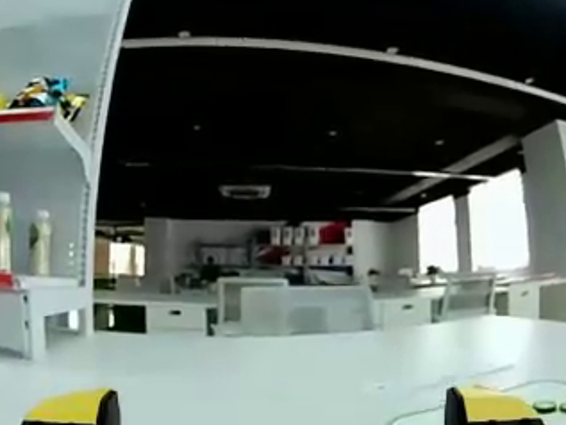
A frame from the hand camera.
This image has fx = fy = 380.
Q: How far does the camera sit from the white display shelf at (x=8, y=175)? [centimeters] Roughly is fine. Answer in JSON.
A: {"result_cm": 89}
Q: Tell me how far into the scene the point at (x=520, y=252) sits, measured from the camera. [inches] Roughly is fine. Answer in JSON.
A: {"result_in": 180}
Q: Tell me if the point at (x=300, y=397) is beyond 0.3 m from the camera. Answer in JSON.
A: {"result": true}
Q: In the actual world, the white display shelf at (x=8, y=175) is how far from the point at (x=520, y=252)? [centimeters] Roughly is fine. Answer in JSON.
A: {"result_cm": 562}
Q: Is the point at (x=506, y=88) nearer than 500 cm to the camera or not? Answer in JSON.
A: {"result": true}
